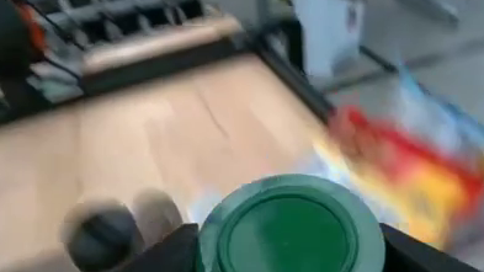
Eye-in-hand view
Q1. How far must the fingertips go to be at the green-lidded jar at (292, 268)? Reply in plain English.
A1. About 2.0 cm from the green-lidded jar at (292, 268).

